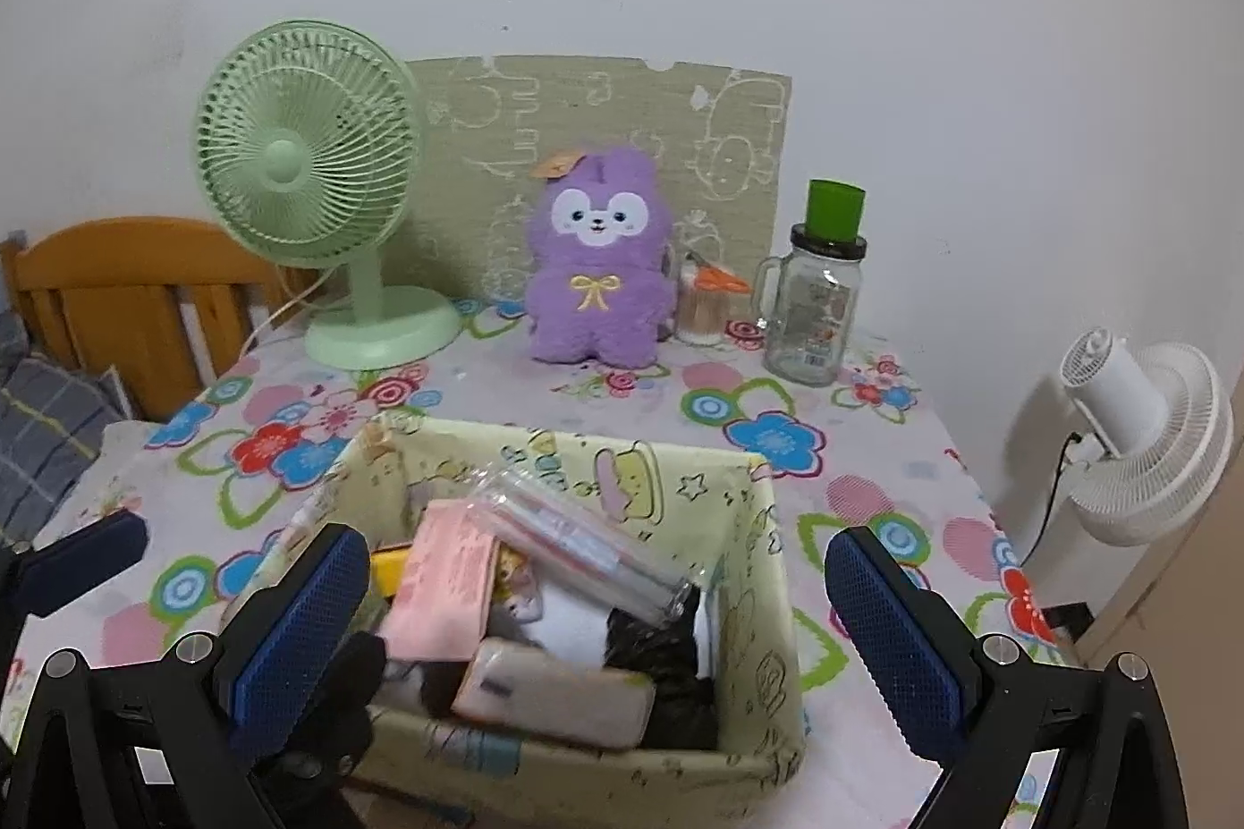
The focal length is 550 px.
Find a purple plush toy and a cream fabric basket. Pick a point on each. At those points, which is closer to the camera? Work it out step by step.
Purple plush toy: at (596, 257), depth ≈ 49.0 cm
Cream fabric basket: at (592, 772), depth ≈ 12.3 cm
Compare the depths: 12.3 < 49.0
Answer: cream fabric basket
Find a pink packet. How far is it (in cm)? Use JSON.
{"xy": [444, 588], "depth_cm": 20.5}
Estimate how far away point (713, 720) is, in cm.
19.1
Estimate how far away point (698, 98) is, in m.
0.515
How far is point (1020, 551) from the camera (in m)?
0.591
